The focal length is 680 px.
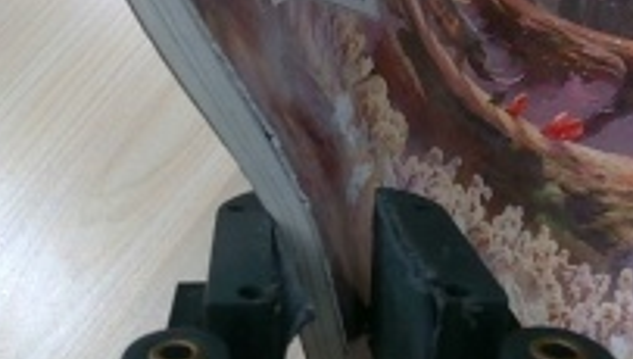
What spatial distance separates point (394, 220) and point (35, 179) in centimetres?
21.2

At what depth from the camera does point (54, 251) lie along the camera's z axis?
0.233 metres

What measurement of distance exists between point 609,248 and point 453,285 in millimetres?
102

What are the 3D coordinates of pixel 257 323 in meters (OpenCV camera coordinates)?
(-0.007, 0.016, 0.074)

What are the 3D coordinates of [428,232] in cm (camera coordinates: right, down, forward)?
(1.5, 0.7, 9.1)

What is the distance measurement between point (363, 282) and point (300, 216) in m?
0.018

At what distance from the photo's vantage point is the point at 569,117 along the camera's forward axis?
0.629 feet

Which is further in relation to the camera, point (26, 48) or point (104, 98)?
point (26, 48)

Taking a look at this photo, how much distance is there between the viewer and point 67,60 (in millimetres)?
319

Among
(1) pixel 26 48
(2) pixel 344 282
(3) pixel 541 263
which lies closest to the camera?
(2) pixel 344 282

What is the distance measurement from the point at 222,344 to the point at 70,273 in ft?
0.563

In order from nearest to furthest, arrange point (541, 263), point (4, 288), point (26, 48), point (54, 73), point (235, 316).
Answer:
point (235, 316) → point (541, 263) → point (4, 288) → point (54, 73) → point (26, 48)

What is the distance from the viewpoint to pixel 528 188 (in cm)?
18.1

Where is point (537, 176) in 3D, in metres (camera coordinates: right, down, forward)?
(0.058, -0.001, 0.182)

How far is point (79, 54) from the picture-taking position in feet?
1.043

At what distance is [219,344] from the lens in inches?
2.71

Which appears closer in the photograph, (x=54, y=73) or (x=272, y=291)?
(x=272, y=291)

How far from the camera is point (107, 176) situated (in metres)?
0.248

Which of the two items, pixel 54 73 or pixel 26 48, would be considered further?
pixel 26 48

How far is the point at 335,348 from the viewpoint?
91mm

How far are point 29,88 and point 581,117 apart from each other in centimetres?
24.6

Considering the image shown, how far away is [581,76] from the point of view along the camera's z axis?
7.77 inches
